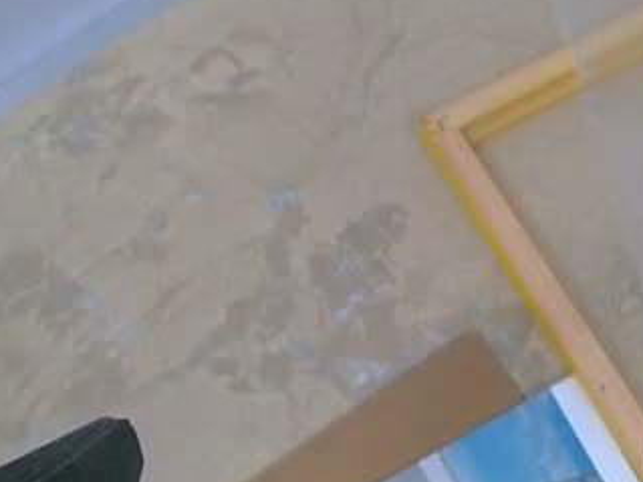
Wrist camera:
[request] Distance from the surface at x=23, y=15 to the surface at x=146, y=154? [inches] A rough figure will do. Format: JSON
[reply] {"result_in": 4}
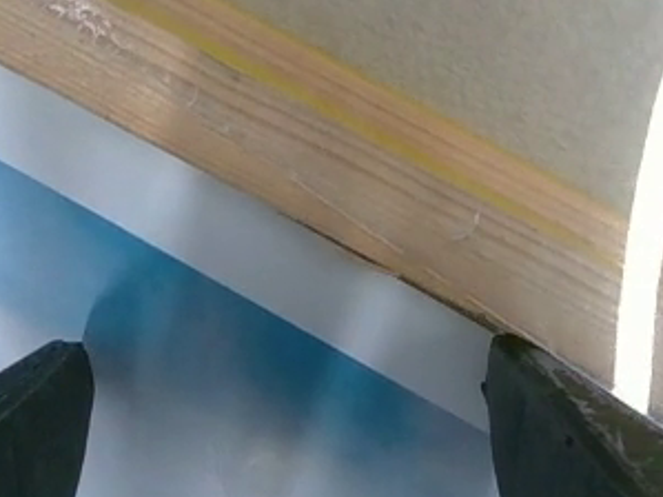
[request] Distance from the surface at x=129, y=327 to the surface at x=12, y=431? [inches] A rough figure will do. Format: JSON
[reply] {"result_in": 2}
